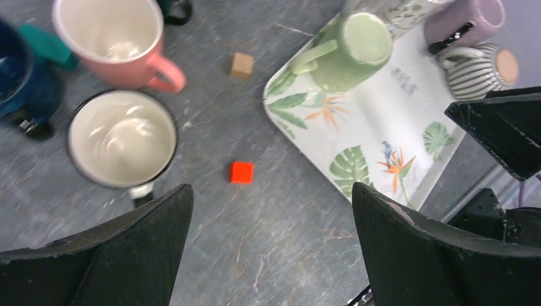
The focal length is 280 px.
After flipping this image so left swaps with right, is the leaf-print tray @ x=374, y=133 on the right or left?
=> Left
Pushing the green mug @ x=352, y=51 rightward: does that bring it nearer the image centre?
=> No
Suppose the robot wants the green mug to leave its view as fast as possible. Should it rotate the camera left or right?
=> Left
